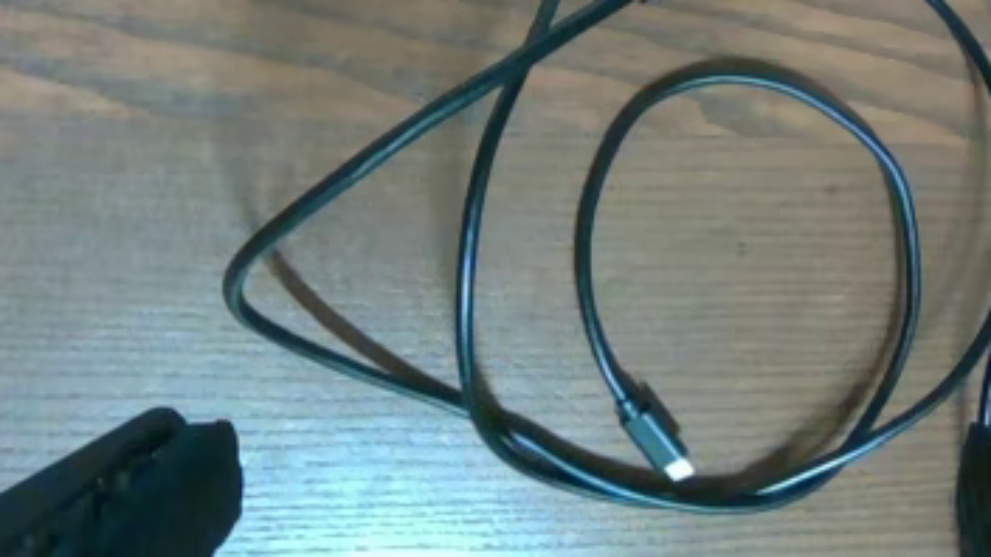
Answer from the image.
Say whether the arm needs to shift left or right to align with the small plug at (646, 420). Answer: right
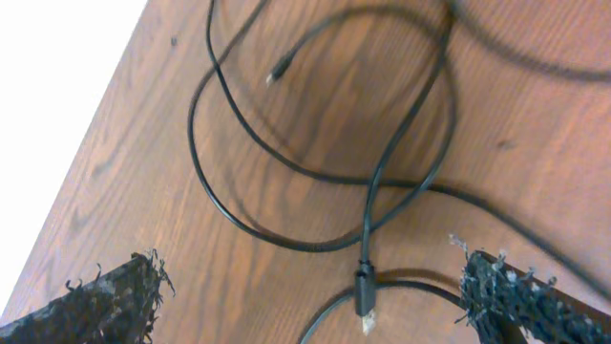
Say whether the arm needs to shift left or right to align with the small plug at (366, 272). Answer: right
